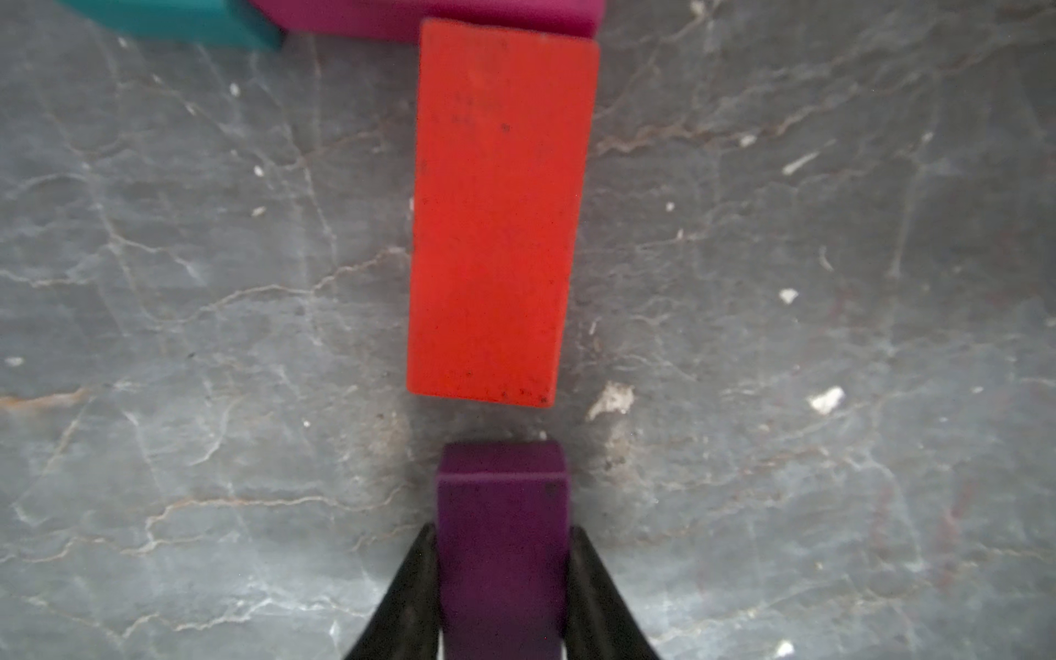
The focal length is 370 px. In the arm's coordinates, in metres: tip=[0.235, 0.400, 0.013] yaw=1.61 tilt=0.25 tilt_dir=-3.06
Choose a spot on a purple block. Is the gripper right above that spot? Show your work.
Purple block: at (502, 542)
Going straight down, the gripper lands at: (514, 541)
Error right in the image ≈ -0.003 m
Error up in the image ≈ 0.012 m
Image right, in the arm's axes = (cos(yaw), sin(yaw)) = (cos(1.61), sin(1.61)) = (-0.039, 0.999)
Image up, in the arm's axes = (-sin(yaw), cos(yaw)) = (-0.999, -0.039)
Move = error right × image right + error up × image up = -0.003 × (-0.039, 0.999) + 0.012 × (-0.999, -0.039) = (-0.012, -0.003) m
Target = tip + move = (0.235, 0.400) + (-0.012, -0.003) = (0.223, 0.397) m
Distance to move = √((-0.012)² + (-0.003)²) = 0.012 m
Lined up (within 0.02 m)? 0.012 < 0.02, so yes
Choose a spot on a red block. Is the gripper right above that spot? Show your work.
Red block: at (496, 210)
Going straight down, the gripper lands at: (514, 541)
Error right in the image ≈ -0.004 m
Error up in the image ≈ 0.075 m
Image right, in the arm's axes = (cos(yaw), sin(yaw)) = (cos(1.61), sin(1.61)) = (-0.039, 0.999)
Image up, in the arm's axes = (-sin(yaw), cos(yaw)) = (-0.999, -0.039)
Move = error right × image right + error up × image up = -0.004 × (-0.039, 0.999) + 0.075 × (-0.999, -0.039) = (-0.075, -0.007) m
Target = tip + move = (0.235, 0.400) + (-0.075, -0.007) = (0.160, 0.393) m
Distance to move = √((-0.075)² + (-0.007)²) = 0.075 m
Lined up (within 0.02 m)? 0.075 ≥ 0.02, so no
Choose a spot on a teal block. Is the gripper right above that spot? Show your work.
Teal block: at (171, 22)
Going straight down, the gripper lands at: (514, 541)
Error right in the image ≈ -0.061 m
Error up in the image ≈ 0.105 m
Image right, in the arm's axes = (cos(yaw), sin(yaw)) = (cos(1.61), sin(1.61)) = (-0.039, 0.999)
Image up, in the arm's axes = (-sin(yaw), cos(yaw)) = (-0.999, -0.039)
Move = error right × image right + error up × image up = -0.061 × (-0.039, 0.999) + 0.105 × (-0.999, -0.039) = (-0.103, -0.065) m
Target = tip + move = (0.235, 0.400) + (-0.103, -0.065) = (0.132, 0.335) m
Distance to move = √((-0.103)² + (-0.065)²) = 0.122 m
Lined up (within 0.02 m)? 0.122 ≥ 0.02, so no
